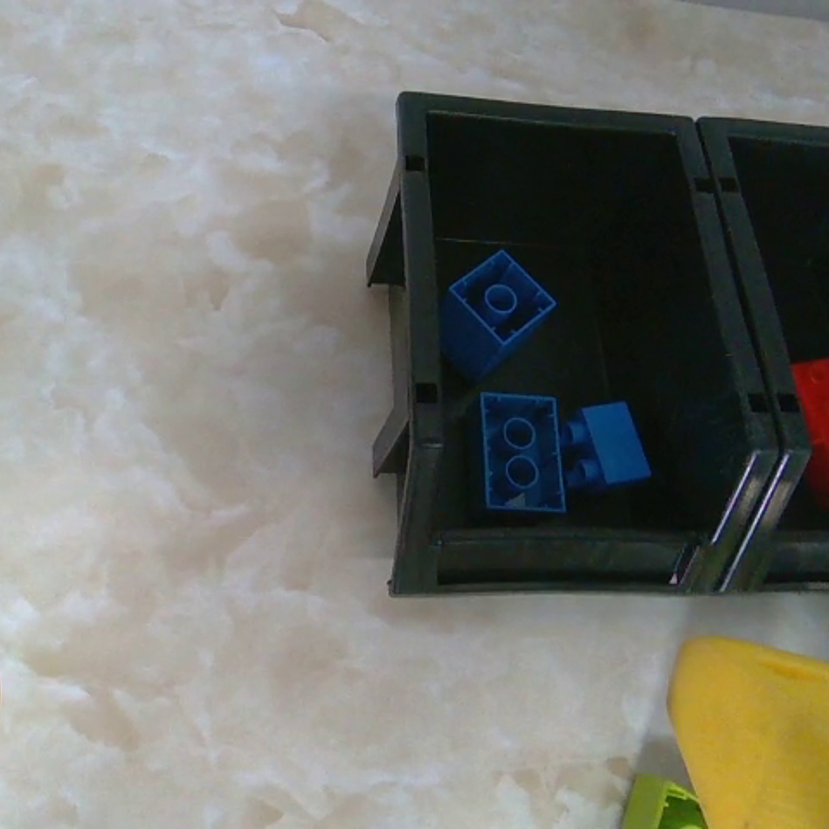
If the photo were flipped upside down, which of the green lego seen at 658,803 or the blue brick seen at 601,444 would end up nearer the bottom edge? Answer: The blue brick.
Reading the picture downward from its upper edge, which comes last, the green lego seen at 658,803 or the blue brick seen at 601,444? Answer: The green lego.
Turned upside down, would this picture show the green lego seen at 658,803 on the gripper's right? Answer: No.
